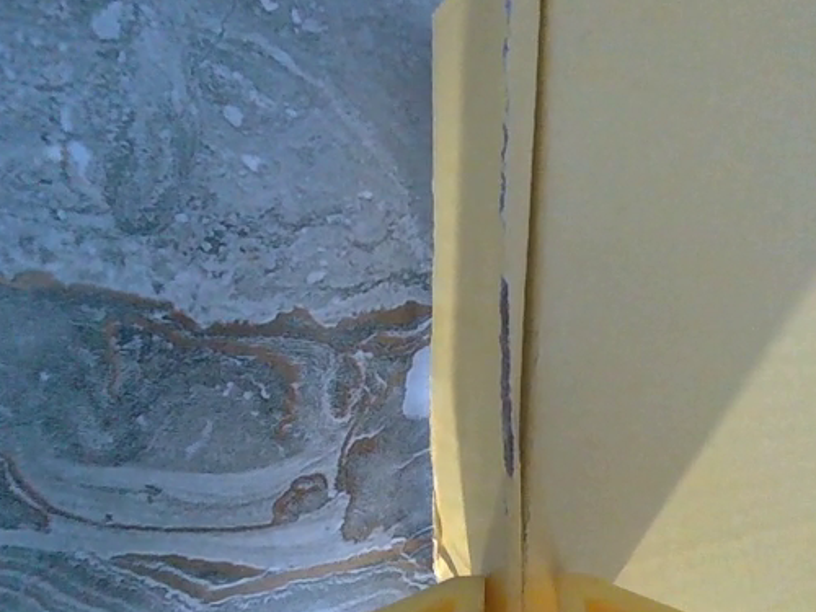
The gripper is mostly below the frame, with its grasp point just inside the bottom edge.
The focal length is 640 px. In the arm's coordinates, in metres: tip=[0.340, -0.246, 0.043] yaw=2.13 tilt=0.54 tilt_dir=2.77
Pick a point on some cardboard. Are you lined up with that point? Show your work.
Cardboard: pixel (753, 245)
Spot straight below the gripper: (514, 610)
Offset right in the image ≈ 0.055 m
Offset up in the image ≈ 0.054 m
Image right, in the arm's axes = (cos(yaw), sin(yaw)) = (cos(2.13), sin(2.13)) = (-0.531, 0.848)
Image up, in the arm's axes = (-sin(yaw), cos(yaw)) = (-0.848, -0.531)
Move = offset right × image right + offset up × image up = 0.055 × (-0.531, 0.848) + 0.054 × (-0.848, -0.531) = (-0.075, 0.018) m
Target = tip + move = (0.340, -0.246) + (-0.075, 0.018) = (0.265, -0.228) m
Length of the move = √((-0.075)² + 0.018²) = 0.077 m
Lined up (within 0.02 m)? 0.077 ≥ 0.02, so no
